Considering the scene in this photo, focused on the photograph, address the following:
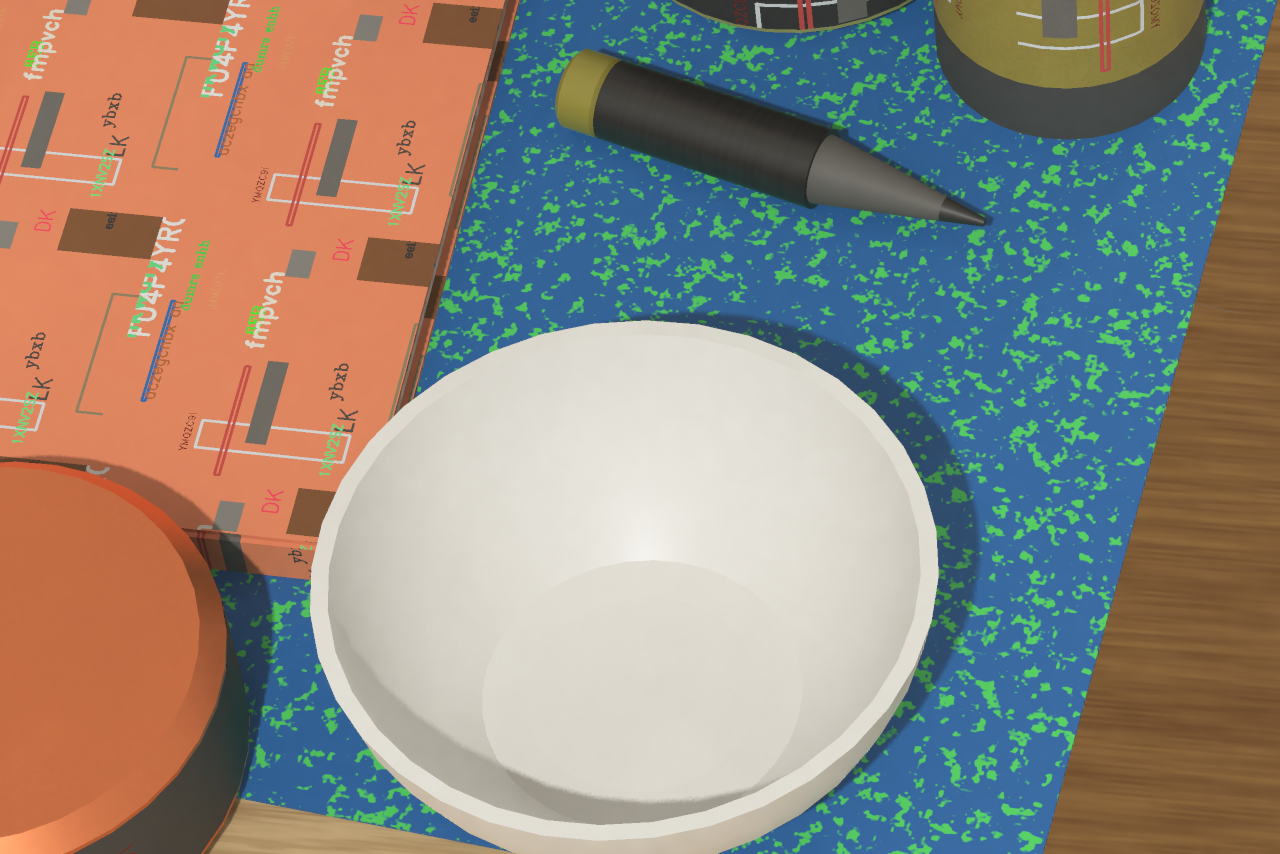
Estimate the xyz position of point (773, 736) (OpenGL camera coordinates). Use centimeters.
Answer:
(2.3, -5.3, -91.0)

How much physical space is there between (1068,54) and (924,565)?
0.128 meters

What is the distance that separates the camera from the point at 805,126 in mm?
976

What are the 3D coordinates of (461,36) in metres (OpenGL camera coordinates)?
(-0.034, 0.074, -1.002)

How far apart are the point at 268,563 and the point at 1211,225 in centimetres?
18.5

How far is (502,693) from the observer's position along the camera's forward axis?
3.019 ft

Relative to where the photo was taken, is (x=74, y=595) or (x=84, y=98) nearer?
(x=74, y=595)

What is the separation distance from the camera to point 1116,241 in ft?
3.191

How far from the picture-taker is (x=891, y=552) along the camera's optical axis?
903mm

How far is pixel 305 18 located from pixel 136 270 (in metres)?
0.066

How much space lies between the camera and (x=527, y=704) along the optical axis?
3.014 feet

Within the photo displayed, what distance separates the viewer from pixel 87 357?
96.4 cm

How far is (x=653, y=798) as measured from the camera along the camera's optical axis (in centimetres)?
90.5

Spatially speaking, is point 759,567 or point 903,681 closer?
point 903,681

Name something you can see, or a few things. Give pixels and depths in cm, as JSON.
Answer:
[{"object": "bowl", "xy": [626, 590], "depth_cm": 93.1}]

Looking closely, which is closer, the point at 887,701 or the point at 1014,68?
the point at 887,701

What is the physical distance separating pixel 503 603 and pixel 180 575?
0.060 meters

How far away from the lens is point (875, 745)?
2.993 ft
